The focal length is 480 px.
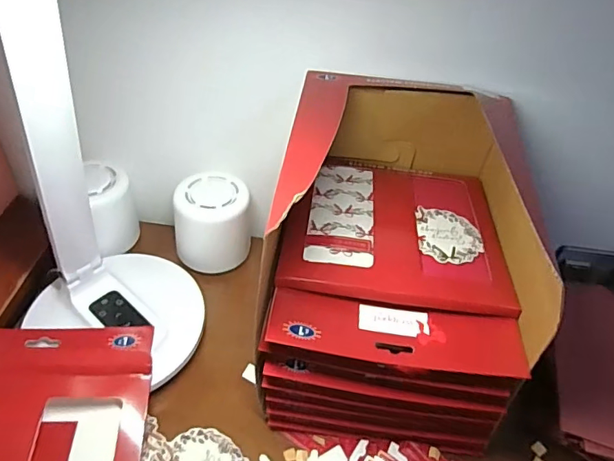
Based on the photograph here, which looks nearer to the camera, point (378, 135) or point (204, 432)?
point (204, 432)

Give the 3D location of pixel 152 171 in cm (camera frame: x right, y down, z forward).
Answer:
(-18.4, -7.1, 56.5)

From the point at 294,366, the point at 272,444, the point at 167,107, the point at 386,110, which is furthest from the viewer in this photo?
the point at 167,107

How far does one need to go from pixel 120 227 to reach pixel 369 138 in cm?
29.5

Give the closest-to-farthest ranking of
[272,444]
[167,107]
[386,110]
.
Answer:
[272,444]
[386,110]
[167,107]

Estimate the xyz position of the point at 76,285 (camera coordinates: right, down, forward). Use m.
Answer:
(-0.225, 0.052, 0.468)

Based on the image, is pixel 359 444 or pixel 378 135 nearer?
pixel 359 444

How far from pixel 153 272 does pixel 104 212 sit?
83 mm

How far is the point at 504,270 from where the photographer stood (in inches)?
16.05

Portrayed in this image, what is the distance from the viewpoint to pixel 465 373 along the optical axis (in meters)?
0.360

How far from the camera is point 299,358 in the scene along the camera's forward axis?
15.37 inches

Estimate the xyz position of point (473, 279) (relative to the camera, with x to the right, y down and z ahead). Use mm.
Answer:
(136, 39, 395)

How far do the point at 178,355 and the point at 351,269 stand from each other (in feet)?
0.616

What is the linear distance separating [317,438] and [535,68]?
2.275 feet

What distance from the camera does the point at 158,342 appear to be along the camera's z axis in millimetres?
456

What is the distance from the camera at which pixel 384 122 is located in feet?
1.620

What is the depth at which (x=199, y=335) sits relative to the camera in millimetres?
474

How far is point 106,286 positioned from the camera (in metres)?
0.483

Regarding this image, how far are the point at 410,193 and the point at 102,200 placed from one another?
322 millimetres

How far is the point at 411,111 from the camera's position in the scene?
19.11 inches

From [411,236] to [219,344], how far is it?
0.221m

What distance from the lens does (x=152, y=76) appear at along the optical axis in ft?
1.706

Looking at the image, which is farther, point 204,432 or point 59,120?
point 204,432
